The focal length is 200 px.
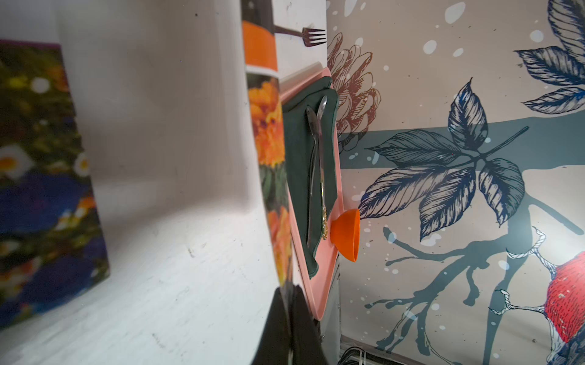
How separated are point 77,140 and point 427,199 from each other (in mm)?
566

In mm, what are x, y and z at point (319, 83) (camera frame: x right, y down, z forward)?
(52, -150, 348)

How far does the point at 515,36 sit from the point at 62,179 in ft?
2.022

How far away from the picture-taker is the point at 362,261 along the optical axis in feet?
1.866

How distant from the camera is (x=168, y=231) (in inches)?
4.68

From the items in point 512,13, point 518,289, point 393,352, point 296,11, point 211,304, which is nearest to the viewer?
point 211,304

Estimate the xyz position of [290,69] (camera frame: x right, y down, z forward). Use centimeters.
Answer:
(0.3, -13.5, 27.2)

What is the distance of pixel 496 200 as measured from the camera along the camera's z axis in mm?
420

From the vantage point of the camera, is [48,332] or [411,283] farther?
[411,283]

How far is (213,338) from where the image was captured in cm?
15.5

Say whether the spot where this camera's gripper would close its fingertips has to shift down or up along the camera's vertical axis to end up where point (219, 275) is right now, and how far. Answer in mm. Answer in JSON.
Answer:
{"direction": "down", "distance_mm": 19}

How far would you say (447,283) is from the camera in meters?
0.487

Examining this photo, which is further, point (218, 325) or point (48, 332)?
point (218, 325)

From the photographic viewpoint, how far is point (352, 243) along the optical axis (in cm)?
42.8

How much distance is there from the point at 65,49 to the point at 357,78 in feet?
1.677

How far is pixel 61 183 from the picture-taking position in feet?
0.256

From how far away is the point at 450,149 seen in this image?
43.7cm

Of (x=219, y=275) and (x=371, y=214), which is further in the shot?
(x=371, y=214)

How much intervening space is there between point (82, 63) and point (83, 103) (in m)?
0.015

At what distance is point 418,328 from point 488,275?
8.39 inches

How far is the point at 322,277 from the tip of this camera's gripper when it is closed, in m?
0.353

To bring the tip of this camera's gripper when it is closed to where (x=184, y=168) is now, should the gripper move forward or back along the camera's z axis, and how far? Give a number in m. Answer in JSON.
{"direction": "forward", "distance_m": 0.030}

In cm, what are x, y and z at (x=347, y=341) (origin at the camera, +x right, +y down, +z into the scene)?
(18.0, 46.5, 62.4)

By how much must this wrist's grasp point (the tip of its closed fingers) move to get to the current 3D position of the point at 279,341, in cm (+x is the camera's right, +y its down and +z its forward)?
(-0.3, -0.2, -3.1)

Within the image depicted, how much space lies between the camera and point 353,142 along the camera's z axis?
520mm

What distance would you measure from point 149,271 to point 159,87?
0.093 metres

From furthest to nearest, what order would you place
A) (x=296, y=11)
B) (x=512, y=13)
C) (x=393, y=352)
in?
(x=393, y=352) > (x=512, y=13) > (x=296, y=11)
